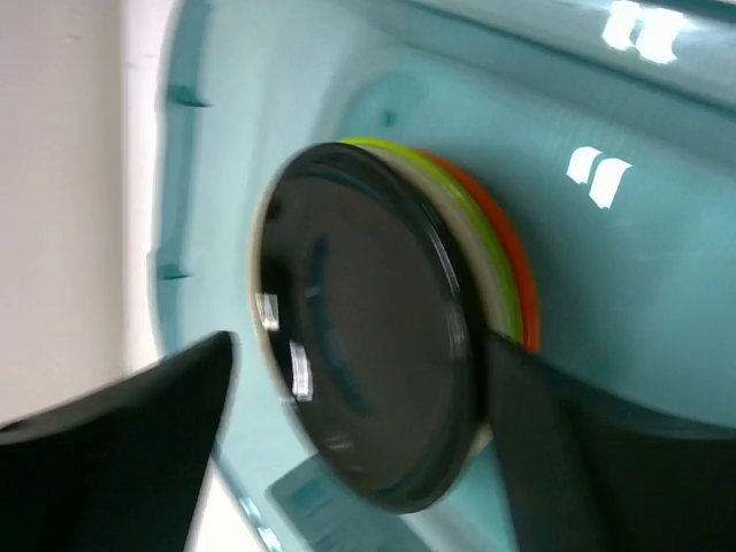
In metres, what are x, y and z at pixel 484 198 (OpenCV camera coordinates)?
(0.043, -0.030, 0.169)

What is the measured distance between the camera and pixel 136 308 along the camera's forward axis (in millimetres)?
562

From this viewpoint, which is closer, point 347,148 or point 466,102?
point 347,148

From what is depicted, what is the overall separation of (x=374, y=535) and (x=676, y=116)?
0.220m

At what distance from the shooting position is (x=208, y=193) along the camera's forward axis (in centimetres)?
25.0

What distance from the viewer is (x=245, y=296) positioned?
35.5 cm

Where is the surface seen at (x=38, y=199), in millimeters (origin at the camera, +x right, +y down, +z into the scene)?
(-353, -85, 478)

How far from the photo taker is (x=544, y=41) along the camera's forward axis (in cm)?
16.7

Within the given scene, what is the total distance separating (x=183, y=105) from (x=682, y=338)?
0.744 feet

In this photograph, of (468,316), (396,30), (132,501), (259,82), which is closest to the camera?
(132,501)

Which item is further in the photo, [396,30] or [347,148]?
[396,30]

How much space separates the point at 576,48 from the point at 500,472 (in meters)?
0.144

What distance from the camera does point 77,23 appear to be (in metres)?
0.428

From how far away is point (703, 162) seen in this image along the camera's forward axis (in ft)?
0.461

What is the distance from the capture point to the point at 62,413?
0.082 metres

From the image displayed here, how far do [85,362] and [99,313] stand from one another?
80 mm

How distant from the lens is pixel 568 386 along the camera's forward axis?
9.3 centimetres

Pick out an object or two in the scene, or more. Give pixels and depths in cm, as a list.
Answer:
- glossy black round plate (362, 385): 18.6 cm
